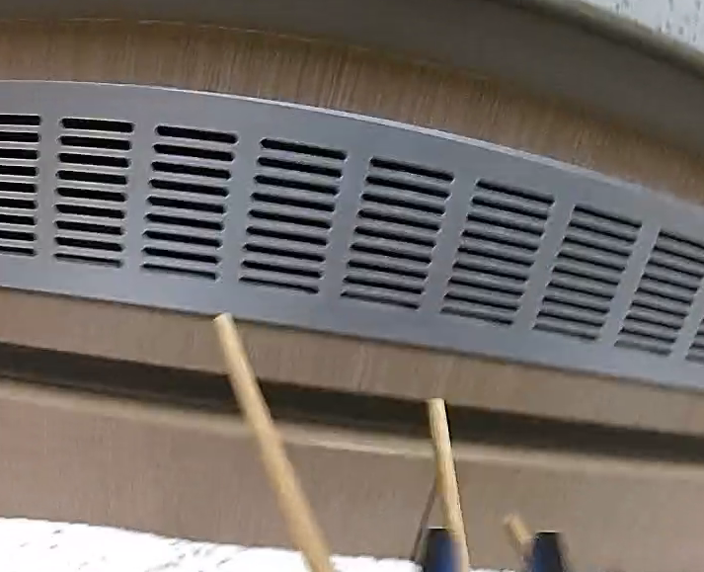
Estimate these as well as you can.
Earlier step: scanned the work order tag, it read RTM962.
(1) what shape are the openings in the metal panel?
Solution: long narrow slots
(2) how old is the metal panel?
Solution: can't tell from the photo
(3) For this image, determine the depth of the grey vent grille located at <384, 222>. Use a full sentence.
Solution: From the viewpoint of this photo, the grey vent grille located at <384, 222> is 8.1 inches away.
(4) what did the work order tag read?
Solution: RTM962
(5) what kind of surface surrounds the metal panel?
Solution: brownish wood-look surface
